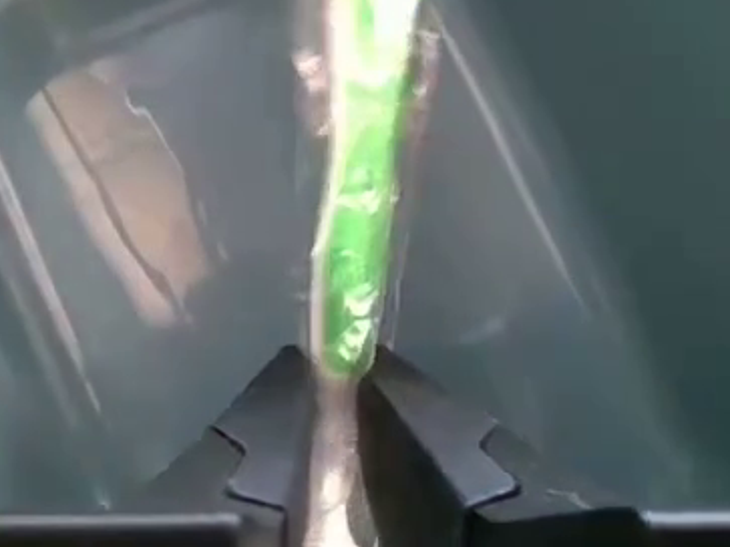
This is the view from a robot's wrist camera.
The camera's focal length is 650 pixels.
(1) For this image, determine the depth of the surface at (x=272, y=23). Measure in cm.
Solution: 13.8 cm from the camera.
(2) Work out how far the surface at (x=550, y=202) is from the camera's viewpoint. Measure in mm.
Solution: Roughly 147 mm from the viewpoint.
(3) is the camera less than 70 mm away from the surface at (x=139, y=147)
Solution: nope
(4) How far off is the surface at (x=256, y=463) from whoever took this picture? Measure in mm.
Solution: The surface at (x=256, y=463) sits about 65 mm away.
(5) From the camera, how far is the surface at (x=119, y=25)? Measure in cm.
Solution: It's about 13.2 cm away.
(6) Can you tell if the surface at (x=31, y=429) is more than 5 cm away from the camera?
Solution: yep
